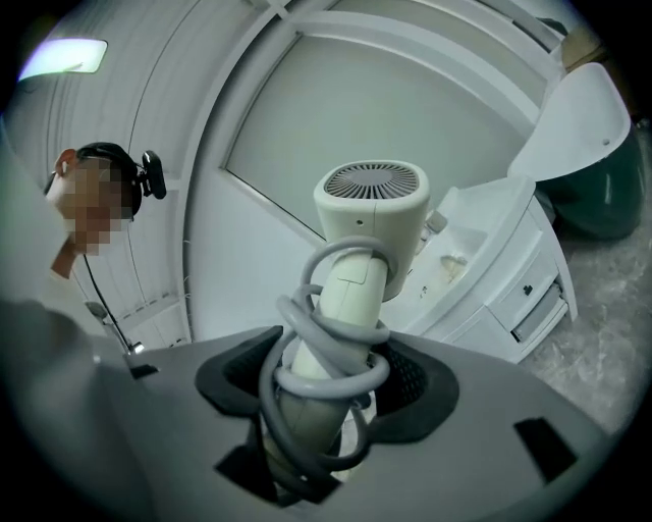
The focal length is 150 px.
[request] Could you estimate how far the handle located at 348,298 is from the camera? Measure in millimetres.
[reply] approximately 86 millimetres
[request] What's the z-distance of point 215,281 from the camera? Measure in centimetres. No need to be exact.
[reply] approximately 154 centimetres
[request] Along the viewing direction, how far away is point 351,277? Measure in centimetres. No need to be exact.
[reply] approximately 9 centimetres
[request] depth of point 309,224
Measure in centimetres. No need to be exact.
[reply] approximately 113 centimetres
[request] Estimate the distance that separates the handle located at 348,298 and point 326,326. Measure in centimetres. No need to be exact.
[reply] approximately 2 centimetres
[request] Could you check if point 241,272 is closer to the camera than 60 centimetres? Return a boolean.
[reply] false
